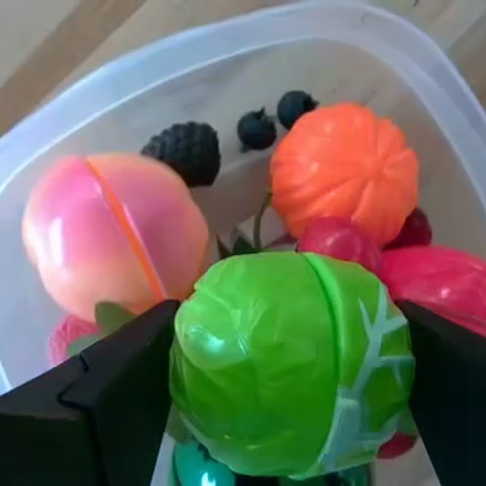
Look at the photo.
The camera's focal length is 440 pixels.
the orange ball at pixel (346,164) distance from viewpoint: 0.130 m.
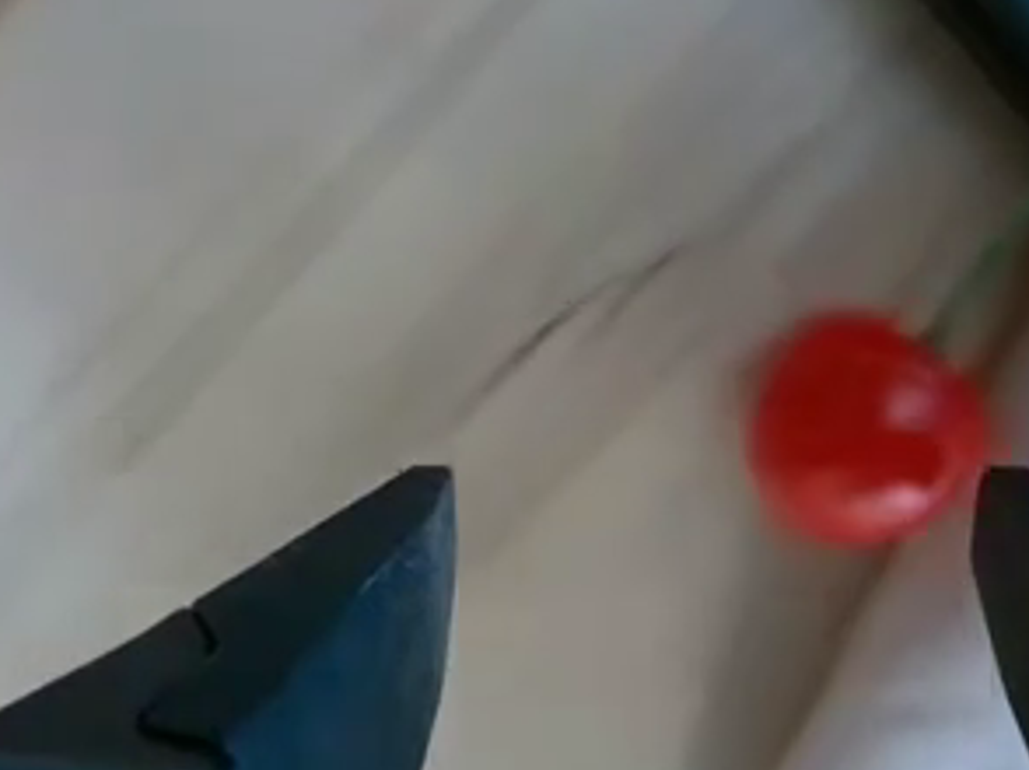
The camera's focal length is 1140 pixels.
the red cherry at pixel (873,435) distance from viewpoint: 0.125 m.
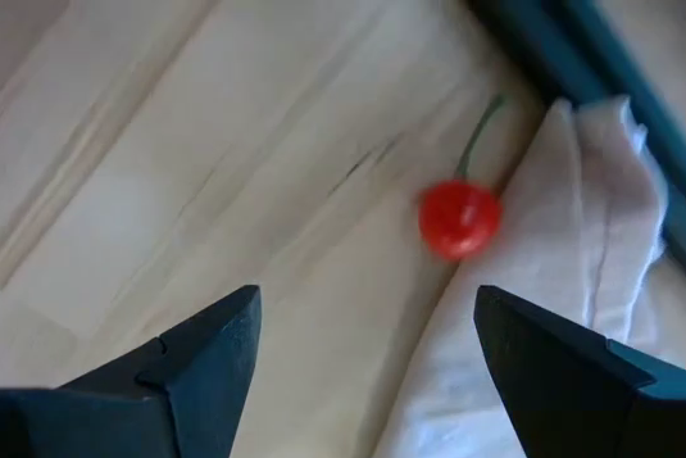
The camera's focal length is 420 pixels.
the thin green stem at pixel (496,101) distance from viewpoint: 0.139 m.
